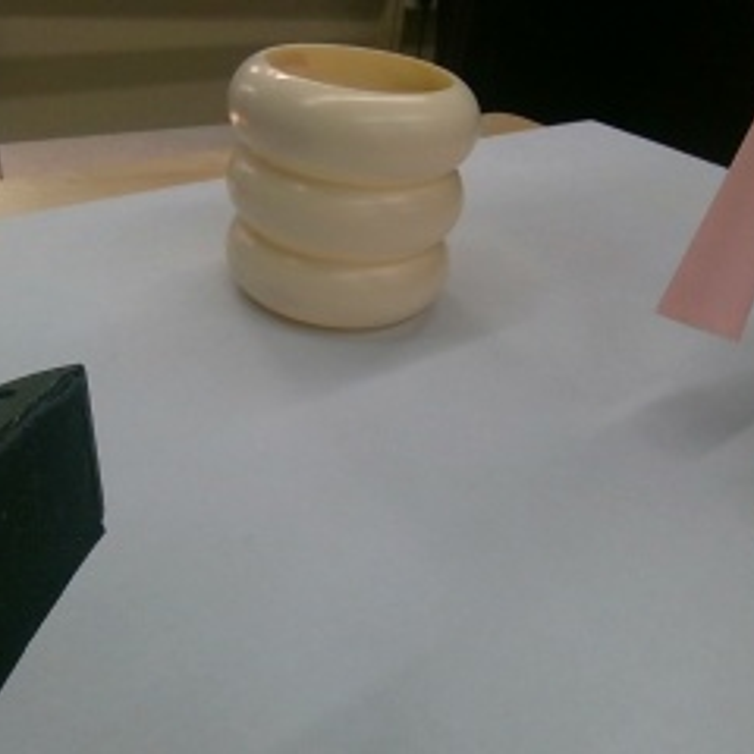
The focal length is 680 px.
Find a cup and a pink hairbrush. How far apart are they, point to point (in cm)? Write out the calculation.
Cup: pixel (353, 117), depth ≈ 24.1 cm
Pink hairbrush: pixel (711, 290), depth ≈ 22.8 cm
Offset in the image plane ≈ 13.6 cm
Depth offset = 24.1 − 22.8 = 1.3 cm
Straight-line distance = √(offset in the image plane² + depth offset²) = √(13.6² + 1.3²) = 13.7 cm
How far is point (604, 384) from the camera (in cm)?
28.6
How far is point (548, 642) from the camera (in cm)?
18.3
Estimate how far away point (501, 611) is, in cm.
18.9
